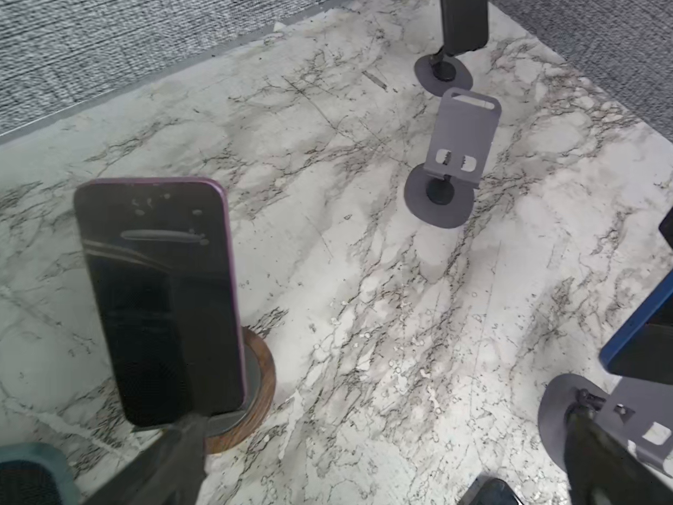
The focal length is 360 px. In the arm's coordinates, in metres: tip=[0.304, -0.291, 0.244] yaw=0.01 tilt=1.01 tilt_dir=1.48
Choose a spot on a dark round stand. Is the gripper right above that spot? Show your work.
Dark round stand: pixel (232, 427)
Going straight down, the gripper lands at: (334, 444)
Gap right in the image ≈ -0.080 m
Gap up in the image ≈ 0.011 m
Image right, in the arm's axes = (cos(yaw), sin(yaw)) = (cos(0.01), sin(0.01)) = (1.000, 0.010)
Image up, in the arm's axes = (-sin(yaw), cos(yaw)) = (-0.010, 1.000)
Move = gap right · image right + gap up · image up = -0.080 · (1.000, 0.010) + 0.011 · (-0.010, 1.000) = (-0.080, 0.010) m
New position = tip + move = (0.304, -0.291) + (-0.080, 0.010) = (0.224, -0.281) m
Length of the move = √((-0.080)² + 0.010²) = 0.081 m
Lined up (within 0.02 m)? 0.081 ≥ 0.02, so no
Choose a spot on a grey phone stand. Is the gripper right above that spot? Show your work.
Grey phone stand: pixel (430, 201)
Going straight down, the gripper lands at: (334, 444)
Gap right in the image ≈ 0.094 m
Gap up in the image ≈ 0.223 m
Image right, in the arm's axes = (cos(yaw), sin(yaw)) = (cos(0.01), sin(0.01)) = (1.000, 0.010)
Image up, in the arm's axes = (-sin(yaw), cos(yaw)) = (-0.010, 1.000)
Move = gap right · image right + gap up · image up = 0.094 · (1.000, 0.010) + 0.223 · (-0.010, 1.000) = (0.092, 0.224) m
New position = tip + move = (0.304, -0.291) + (0.092, 0.224) = (0.396, -0.067) m
Length of the move = √(0.092² + 0.224²) = 0.242 m
Lined up (within 0.02 m)? 0.242 ≥ 0.02, so no
